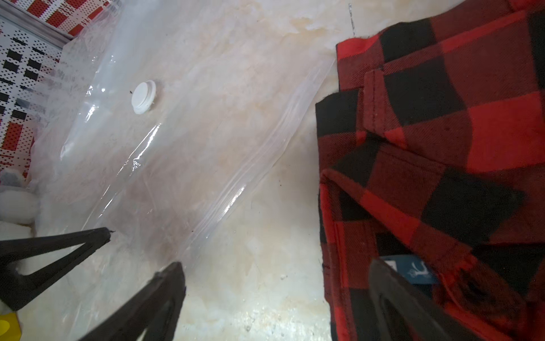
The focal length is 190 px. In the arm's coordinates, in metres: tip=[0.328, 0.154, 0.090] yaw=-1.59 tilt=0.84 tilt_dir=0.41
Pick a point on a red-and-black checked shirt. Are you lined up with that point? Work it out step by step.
Red-and-black checked shirt: at (432, 122)
Spot straight below the gripper: (313, 256)
Gap right in the picture ~ 0.090 m
Gap up in the picture ~ 0.084 m
Picture right, in the arm's axes = (cos(yaw), sin(yaw)) = (cos(-1.59), sin(-1.59)) = (-0.019, -1.000)
Picture up, in the arm's axes = (-sin(yaw), cos(yaw)) = (1.000, -0.019)
Move = gap right * picture right + gap up * picture up = 0.090 * (-0.019, -1.000) + 0.084 * (1.000, -0.019) = (0.082, -0.092) m
Goal = tip + move = (0.328, 0.154) + (0.082, -0.092) = (0.410, 0.062) m
Length of the move = sqrt(0.082**2 + (-0.092)**2) = 0.123 m
Lined up (within 0.02 m)? 0.123 >= 0.02, so no
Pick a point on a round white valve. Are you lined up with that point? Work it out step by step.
Round white valve: at (142, 98)
Spot straight below the gripper: (313, 256)
Gap right in the picture ~ -0.269 m
Gap up in the picture ~ 0.211 m
Picture right, in the arm's axes = (cos(yaw), sin(yaw)) = (cos(-1.59), sin(-1.59)) = (-0.019, -1.000)
Picture up, in the arm's axes = (-sin(yaw), cos(yaw)) = (1.000, -0.019)
Move = gap right * picture right + gap up * picture up = -0.269 * (-0.019, -1.000) + 0.211 * (1.000, -0.019) = (0.216, 0.265) m
Goal = tip + move = (0.328, 0.154) + (0.216, 0.265) = (0.544, 0.419) m
Length of the move = sqrt(0.216**2 + 0.265**2) = 0.342 m
Lined up (within 0.02 m)? 0.342 >= 0.02, so no
